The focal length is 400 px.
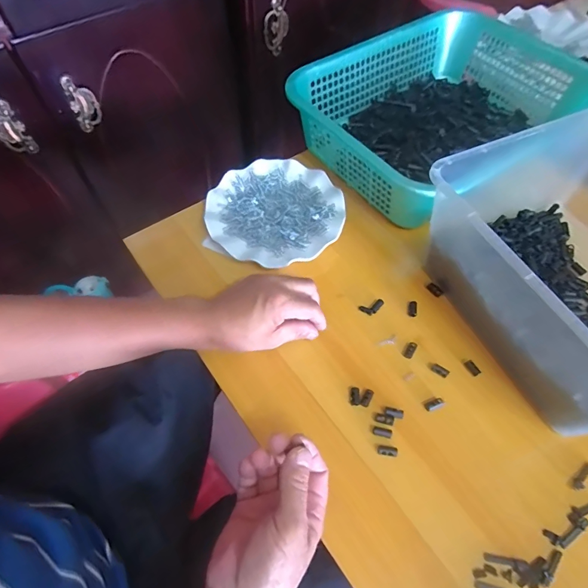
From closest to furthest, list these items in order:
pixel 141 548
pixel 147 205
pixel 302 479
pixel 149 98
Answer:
1. pixel 302 479
2. pixel 141 548
3. pixel 149 98
4. pixel 147 205

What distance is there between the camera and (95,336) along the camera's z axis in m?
0.364

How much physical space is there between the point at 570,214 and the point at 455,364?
0.298 m

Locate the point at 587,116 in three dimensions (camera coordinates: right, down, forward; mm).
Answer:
(335, -202, 476)

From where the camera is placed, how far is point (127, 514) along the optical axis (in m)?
0.414

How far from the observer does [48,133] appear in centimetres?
66.8

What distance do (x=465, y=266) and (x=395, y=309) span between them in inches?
3.57

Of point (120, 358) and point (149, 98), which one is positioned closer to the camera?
point (120, 358)

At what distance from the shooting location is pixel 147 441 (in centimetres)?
46.4

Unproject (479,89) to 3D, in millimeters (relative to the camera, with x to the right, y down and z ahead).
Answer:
(320, -352, 715)

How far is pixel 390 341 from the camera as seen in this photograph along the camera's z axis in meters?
0.458

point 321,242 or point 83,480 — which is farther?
point 321,242

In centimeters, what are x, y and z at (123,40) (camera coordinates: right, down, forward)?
(-26.2, -38.7, 61.8)

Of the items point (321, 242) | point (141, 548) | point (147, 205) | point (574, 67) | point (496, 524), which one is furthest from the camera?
point (147, 205)

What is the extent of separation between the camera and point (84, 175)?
2.476 feet

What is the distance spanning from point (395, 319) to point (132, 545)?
37.9 cm

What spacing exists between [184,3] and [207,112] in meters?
0.188

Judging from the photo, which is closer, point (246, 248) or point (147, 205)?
point (246, 248)

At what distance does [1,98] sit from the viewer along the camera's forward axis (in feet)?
1.883

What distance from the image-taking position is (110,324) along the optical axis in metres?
0.369

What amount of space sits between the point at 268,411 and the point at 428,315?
0.223m

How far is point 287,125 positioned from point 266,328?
0.593 metres

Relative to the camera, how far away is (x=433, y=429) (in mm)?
403
